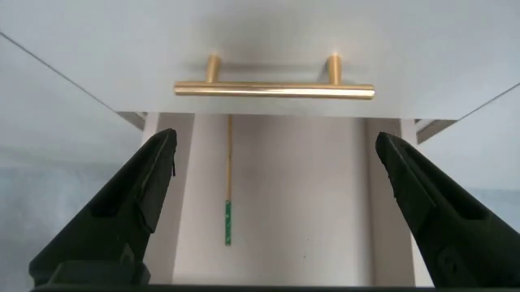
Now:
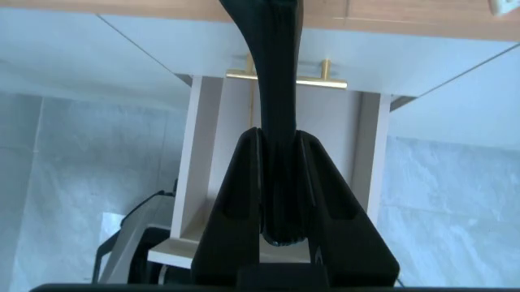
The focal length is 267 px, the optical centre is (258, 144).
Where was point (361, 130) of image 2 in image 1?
[375, 177]
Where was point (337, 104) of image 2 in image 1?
[339, 146]
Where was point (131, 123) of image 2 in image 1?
[90, 191]
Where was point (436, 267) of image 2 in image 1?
out of view
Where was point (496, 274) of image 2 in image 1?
out of view
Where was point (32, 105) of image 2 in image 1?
out of view
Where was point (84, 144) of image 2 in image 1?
[28, 221]
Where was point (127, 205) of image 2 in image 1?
out of view
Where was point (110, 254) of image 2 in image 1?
out of view
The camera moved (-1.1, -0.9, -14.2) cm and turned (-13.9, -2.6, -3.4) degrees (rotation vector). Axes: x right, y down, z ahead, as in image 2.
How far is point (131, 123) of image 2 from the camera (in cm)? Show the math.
Match in image 1: (90, 191)
Lens distortion: small
Without the rotation = (90, 191) rotated by (13.9, 2.6, 3.4) degrees = (107, 116)
Parallax in x = 107 − 131 = -24 px
Pixels from centre = 107 − 258 = -151 px
Depth = (focal length × move right − pixels from centre × move ahead) ÷ parallax = (267 × (-1.1) − (-151) × (-14.2)) ÷ (-24) = (-293.7 − 2144.2) ÷ (-24) = -2437.9 ÷ (-24) = 101.6 cm
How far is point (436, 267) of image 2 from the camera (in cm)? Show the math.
Match in image 1: out of view, so can't triangulate
Estimated depth ≈ 85.9 cm
